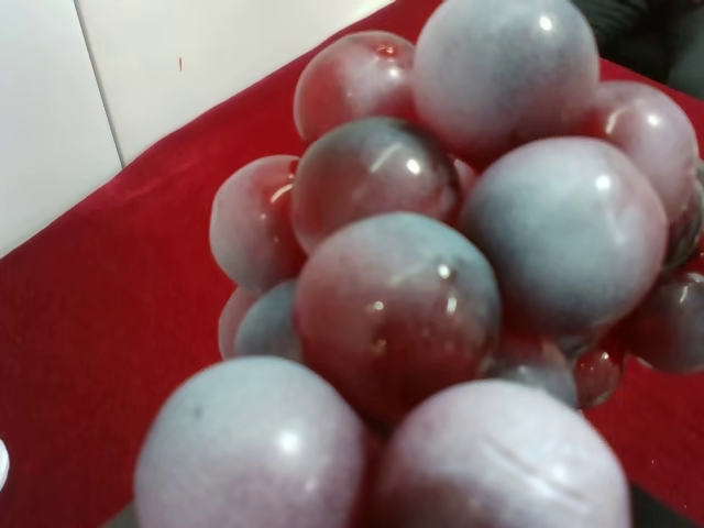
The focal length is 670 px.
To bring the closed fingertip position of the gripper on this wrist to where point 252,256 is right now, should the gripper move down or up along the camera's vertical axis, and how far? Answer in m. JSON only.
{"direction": "up", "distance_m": 0.029}

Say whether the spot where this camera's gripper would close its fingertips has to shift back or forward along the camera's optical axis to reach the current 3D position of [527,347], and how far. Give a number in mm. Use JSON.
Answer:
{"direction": "back", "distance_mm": 25}

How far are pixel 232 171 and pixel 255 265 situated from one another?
1.577 ft

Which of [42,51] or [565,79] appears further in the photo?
[42,51]

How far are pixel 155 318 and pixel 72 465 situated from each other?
114 mm

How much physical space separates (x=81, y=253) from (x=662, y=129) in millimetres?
475

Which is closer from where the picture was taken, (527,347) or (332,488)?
(332,488)

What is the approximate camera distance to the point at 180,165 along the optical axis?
0.578 meters

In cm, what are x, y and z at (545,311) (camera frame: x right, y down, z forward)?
(2.5, 0.6, 8.9)

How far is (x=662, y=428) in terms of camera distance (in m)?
0.426

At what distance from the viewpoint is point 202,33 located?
0.582 metres

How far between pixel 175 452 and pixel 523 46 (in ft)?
0.221

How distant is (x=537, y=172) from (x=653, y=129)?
25mm

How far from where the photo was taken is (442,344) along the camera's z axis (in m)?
0.081

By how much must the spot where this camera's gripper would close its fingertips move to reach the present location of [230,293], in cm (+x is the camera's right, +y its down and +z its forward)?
(-9.5, -0.8, 36.8)

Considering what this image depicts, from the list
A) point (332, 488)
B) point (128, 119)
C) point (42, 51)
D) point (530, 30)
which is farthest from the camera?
point (128, 119)

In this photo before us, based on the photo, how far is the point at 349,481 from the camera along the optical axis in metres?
0.071

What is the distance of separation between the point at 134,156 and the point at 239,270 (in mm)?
505

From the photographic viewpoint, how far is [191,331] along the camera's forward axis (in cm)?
46.4

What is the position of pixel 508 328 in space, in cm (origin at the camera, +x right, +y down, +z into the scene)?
(2.2, 0.9, 9.5)

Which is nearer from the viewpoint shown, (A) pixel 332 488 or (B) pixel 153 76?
(A) pixel 332 488

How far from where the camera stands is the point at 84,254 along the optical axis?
0.504 metres

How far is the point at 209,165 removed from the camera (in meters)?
0.581

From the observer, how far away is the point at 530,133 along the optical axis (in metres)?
0.097

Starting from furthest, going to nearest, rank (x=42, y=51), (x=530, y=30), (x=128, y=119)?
(x=128, y=119), (x=42, y=51), (x=530, y=30)

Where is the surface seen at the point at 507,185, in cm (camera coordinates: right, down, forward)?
(2.0, -1.1, 9.0)

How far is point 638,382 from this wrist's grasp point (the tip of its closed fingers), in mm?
378
